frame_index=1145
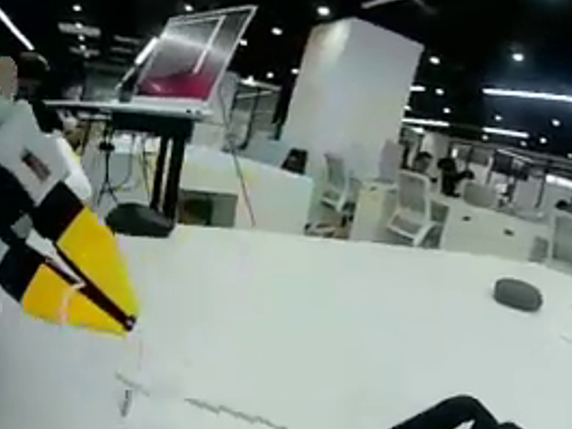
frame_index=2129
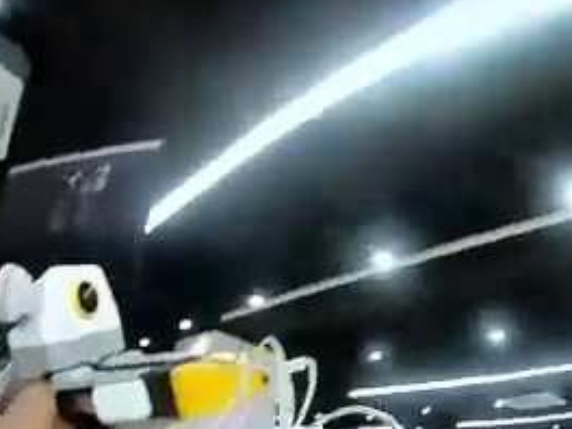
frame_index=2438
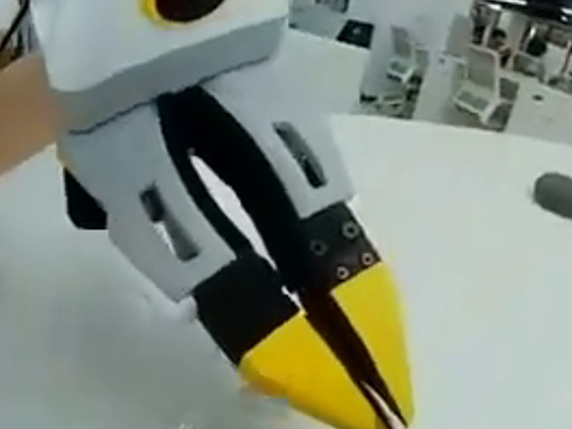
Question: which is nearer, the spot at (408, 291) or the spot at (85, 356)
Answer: It's the spot at (85, 356).

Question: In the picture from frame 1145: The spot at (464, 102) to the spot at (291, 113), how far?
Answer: Around 2.12 m, point to point.

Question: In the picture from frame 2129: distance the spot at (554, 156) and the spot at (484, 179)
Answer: My estimate is 0.47 m.

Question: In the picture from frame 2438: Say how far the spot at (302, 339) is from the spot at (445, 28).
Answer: I get 4.25 m.

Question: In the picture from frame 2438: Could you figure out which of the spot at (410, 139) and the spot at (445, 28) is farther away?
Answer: The spot at (445, 28) is further away.

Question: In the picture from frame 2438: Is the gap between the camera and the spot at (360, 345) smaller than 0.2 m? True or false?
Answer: True

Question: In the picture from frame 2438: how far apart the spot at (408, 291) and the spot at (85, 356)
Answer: About 0.19 m.

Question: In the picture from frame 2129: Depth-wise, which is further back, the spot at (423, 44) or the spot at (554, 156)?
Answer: The spot at (554, 156), it's more distant.

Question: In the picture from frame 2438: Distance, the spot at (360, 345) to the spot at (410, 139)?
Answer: Roughly 0.52 m.

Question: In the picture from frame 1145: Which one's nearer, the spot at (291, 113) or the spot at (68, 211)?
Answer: Pretty sure it's the spot at (68, 211).

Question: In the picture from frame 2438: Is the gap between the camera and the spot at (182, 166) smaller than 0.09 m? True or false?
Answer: False

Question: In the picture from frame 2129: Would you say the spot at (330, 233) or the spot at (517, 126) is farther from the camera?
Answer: Probably the spot at (330, 233).

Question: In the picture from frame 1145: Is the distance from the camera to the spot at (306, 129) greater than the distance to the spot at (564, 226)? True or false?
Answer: True

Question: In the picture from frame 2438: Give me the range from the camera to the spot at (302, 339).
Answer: 0.12 m or so.

